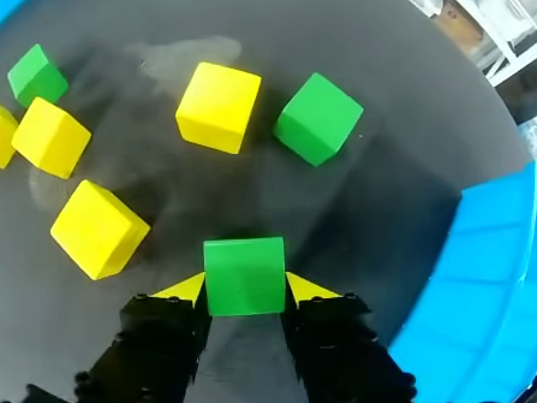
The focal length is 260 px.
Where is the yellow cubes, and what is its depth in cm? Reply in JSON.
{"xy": [218, 106], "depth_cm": 9.8}
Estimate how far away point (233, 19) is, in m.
0.142
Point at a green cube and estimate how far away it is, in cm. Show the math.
Pixel: (244, 266)
Opposite edges: (204, 279), (286, 275)
Size in pixels = √((286 − 204)² + (279 − 275)²) = 82 px
Physical size ≈ 2.9 cm
Depth = focal length × physical size / size in pixels = 260 × 2.9 / 82 = 9.2 cm
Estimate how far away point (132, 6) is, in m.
0.138
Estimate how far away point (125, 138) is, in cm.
12.0
